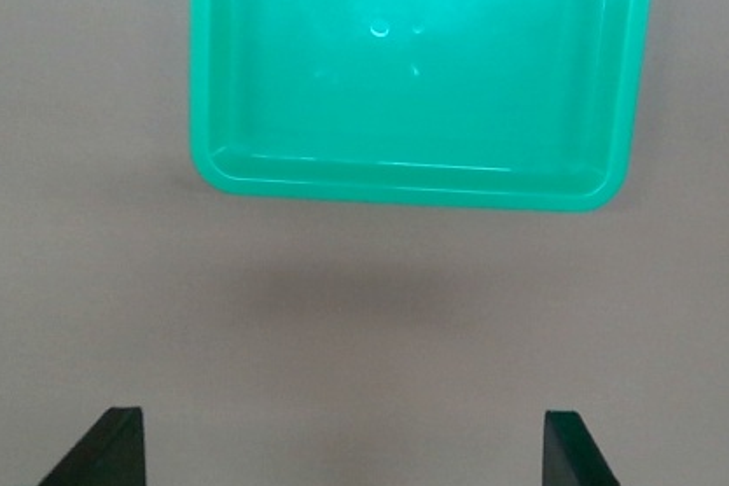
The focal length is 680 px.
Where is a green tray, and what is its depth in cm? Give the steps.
Location: (420, 4)
Opposite edges: (193, 4), (643, 34)
Span in the image = sqrt((643 - 193)^2 + (34 - 4)^2) = 451 px
Physical span: about 32.6 cm
Depth = focal length * physical span / span in the image = 680 * 32.6 / 451 = 49.2 cm
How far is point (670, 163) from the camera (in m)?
0.548
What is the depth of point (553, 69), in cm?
52.6
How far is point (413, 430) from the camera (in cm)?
58.8
